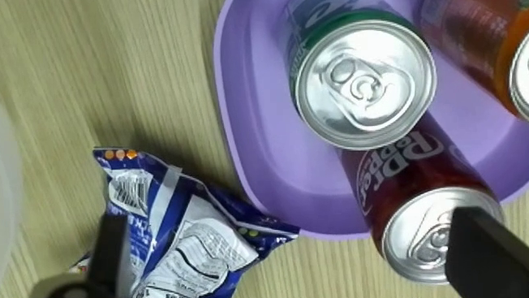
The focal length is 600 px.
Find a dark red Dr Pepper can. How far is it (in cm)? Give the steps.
Pixel: (419, 193)
Edges: (370, 229), (479, 176)
Size in pixels = sqrt((479 - 370)**2 + (229 - 176)**2) = 121 px
True size ~ 5.3 cm
Distance = focal length * true size / size in pixels = 600 * 5.3 / 121 = 26.3 cm
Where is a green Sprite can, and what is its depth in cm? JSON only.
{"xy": [359, 64], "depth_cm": 24.2}
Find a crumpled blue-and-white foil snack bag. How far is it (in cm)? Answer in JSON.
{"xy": [190, 248], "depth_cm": 33.4}
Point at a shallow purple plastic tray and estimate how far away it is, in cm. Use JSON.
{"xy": [258, 101], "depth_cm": 35.7}
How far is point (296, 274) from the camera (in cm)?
41.6
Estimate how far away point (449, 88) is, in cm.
35.0
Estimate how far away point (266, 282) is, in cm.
42.0
